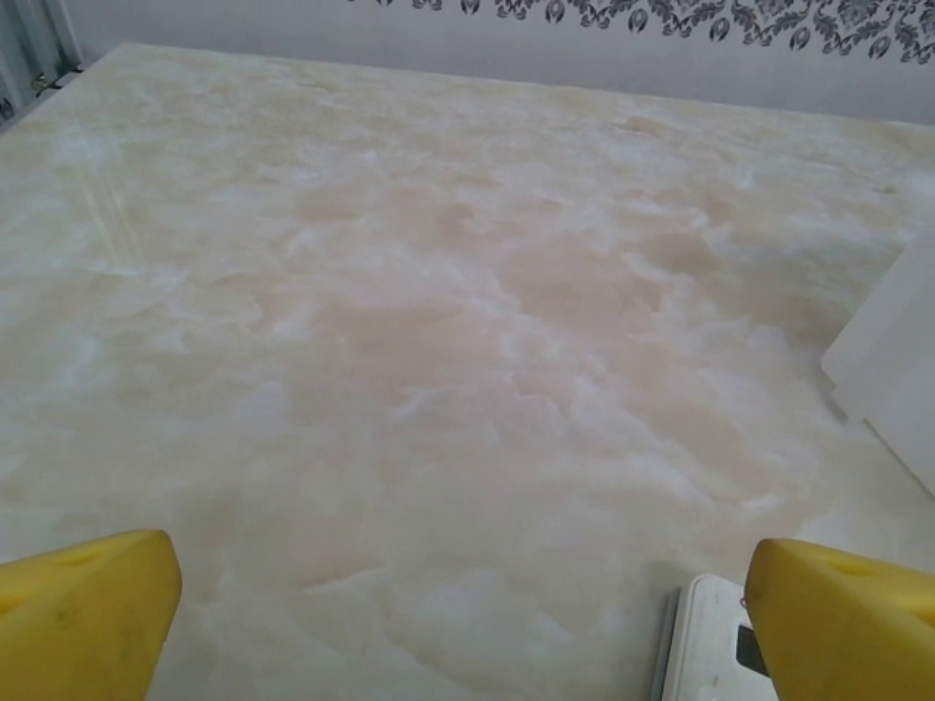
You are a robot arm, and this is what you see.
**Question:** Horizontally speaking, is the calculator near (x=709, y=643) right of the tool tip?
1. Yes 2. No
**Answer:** 1

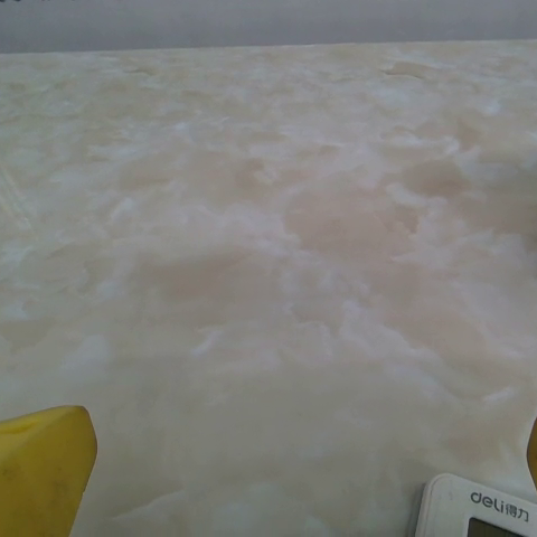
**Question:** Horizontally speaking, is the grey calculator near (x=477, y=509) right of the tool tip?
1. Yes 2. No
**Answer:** 1

